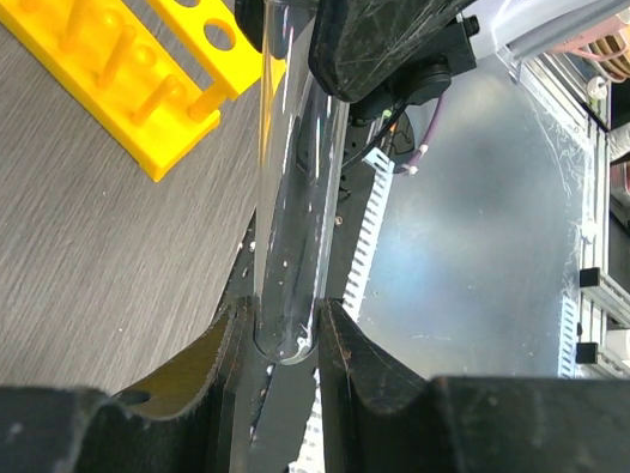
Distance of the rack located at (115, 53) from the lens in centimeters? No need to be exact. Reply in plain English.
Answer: I'd say 28 cm.
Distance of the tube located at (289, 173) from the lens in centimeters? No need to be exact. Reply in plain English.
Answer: I'd say 13 cm.
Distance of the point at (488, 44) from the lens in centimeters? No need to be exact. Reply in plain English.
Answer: I'd say 35 cm.
